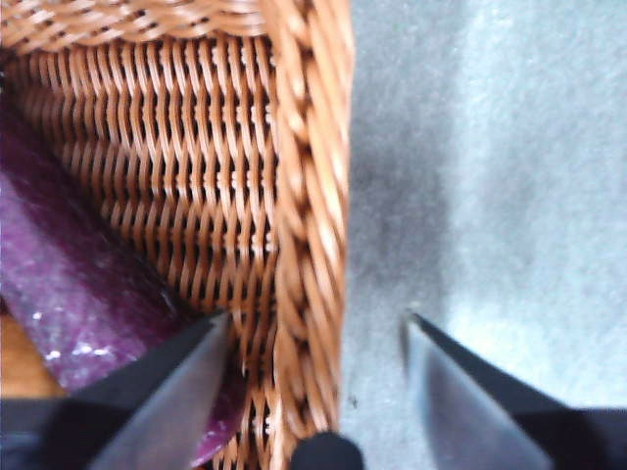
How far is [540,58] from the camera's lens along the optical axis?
0.130m

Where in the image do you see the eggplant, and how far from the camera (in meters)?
(68, 284), 0.120 meters

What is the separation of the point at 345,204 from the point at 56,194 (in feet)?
0.305

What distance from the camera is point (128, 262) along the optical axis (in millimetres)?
131

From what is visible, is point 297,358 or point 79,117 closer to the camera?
point 297,358

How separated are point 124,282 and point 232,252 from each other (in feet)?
0.111

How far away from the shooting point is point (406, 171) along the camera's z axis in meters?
0.144

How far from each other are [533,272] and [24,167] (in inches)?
6.18

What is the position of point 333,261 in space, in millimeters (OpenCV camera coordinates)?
(3, 6, 92)

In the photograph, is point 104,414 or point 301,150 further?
point 301,150

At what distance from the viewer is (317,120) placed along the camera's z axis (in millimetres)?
92

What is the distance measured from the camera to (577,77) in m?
0.127

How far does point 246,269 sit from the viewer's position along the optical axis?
14.4 cm

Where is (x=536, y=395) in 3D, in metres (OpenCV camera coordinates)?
(0.042, 0.031, 0.086)

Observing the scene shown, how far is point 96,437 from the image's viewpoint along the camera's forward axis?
0.210ft

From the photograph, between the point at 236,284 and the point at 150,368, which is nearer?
the point at 150,368

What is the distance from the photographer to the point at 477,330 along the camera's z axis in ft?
0.472

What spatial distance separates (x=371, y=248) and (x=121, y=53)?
109 mm
